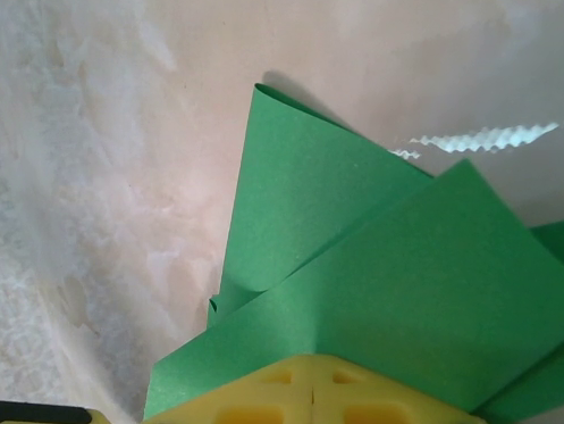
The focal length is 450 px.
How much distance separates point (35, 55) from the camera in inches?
6.77

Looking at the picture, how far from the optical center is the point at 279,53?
8.3 centimetres

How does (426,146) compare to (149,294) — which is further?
(149,294)

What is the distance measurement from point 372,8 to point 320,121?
20mm

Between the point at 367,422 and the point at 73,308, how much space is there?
181 mm

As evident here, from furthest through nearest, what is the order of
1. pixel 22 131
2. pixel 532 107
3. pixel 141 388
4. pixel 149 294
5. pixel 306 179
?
pixel 22 131 → pixel 141 388 → pixel 149 294 → pixel 306 179 → pixel 532 107

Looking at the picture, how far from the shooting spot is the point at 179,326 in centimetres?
13.9

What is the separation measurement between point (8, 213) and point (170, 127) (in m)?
0.191

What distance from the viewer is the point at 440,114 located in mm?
63

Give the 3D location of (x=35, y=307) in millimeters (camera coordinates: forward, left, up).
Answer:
(265, 141, -55)

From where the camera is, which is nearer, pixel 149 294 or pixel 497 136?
pixel 497 136

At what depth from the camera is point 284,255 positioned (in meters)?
0.092

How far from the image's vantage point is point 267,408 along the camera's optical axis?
0.231 ft

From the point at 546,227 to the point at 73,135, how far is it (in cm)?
15.6

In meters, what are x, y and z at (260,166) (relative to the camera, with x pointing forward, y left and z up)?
(0.091, 0.004, 0.009)

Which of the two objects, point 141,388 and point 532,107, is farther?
point 141,388

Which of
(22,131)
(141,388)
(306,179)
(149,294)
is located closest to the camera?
(306,179)

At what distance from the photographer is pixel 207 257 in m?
0.118

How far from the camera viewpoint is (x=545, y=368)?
0.197 ft

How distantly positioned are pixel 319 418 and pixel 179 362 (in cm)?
6.3

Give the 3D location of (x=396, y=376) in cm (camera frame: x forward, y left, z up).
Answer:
(7.5, -2.0, -2.8)

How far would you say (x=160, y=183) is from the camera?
0.415ft

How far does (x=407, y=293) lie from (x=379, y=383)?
1.7cm
